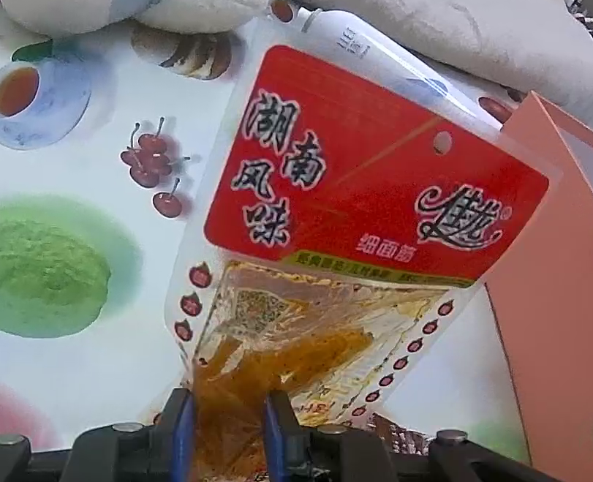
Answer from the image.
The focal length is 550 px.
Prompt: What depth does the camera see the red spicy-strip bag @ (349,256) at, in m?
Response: 0.133 m.

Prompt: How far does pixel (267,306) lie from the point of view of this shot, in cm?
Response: 13.6 cm.

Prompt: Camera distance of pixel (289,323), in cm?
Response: 14.2 cm.

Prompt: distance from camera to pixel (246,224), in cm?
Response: 11.9 cm.

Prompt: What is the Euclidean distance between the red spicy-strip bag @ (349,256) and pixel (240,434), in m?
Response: 0.063 m.

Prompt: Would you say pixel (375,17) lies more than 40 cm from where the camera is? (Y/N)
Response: Y.

